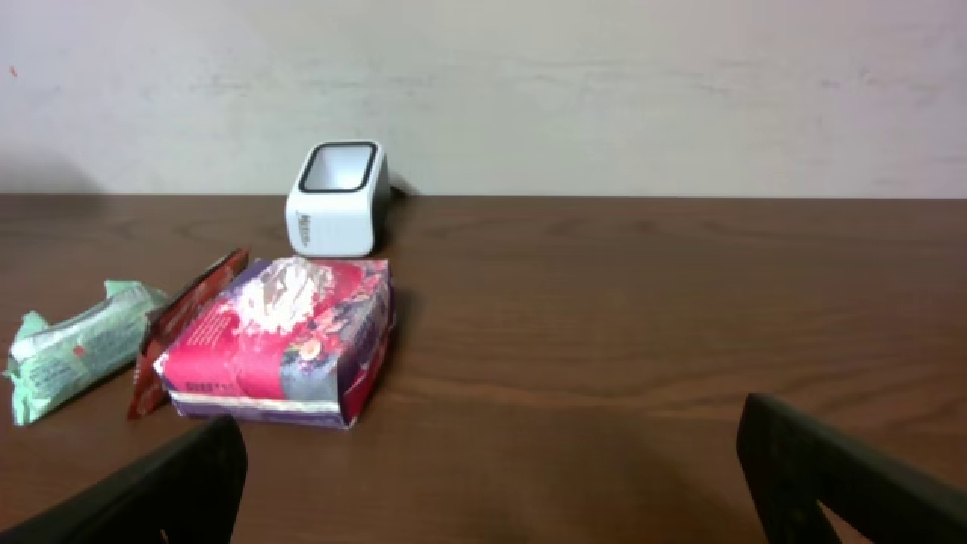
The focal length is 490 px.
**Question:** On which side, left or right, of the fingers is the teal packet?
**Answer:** left

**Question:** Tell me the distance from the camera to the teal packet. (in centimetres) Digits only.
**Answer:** 33.1

